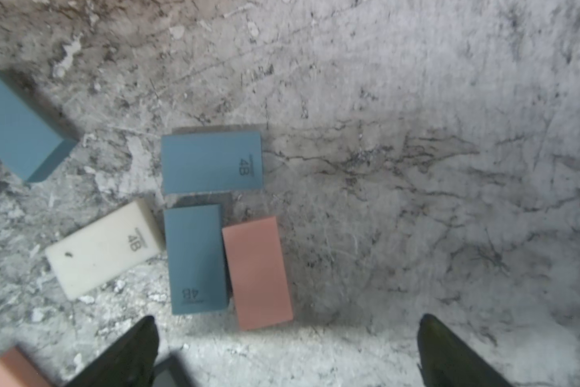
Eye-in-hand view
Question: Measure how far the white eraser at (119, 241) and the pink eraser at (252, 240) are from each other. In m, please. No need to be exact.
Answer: About 0.06 m apart.

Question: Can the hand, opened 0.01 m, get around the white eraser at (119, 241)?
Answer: No.

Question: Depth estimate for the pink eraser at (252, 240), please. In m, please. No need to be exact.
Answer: That's 0.12 m.

